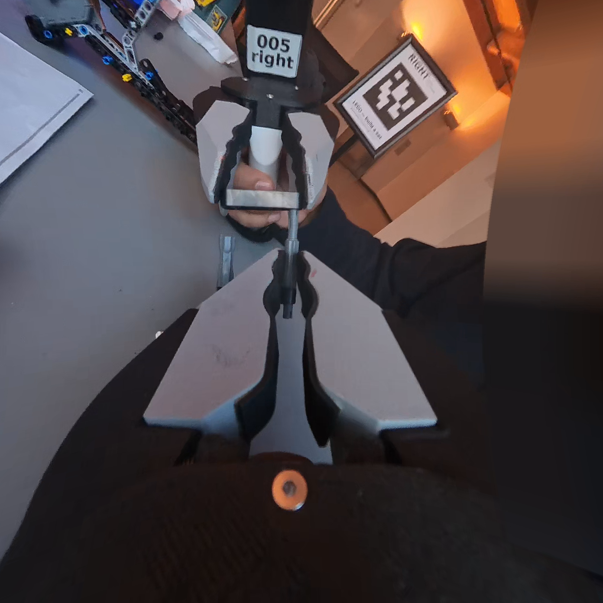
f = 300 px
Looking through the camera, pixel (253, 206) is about 137 mm away.
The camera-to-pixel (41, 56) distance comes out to 206 mm.
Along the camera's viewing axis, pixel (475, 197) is 2667 mm out.
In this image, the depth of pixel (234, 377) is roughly 75 mm.
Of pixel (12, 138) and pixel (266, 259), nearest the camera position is pixel (266, 259).
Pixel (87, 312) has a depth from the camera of 138 mm.
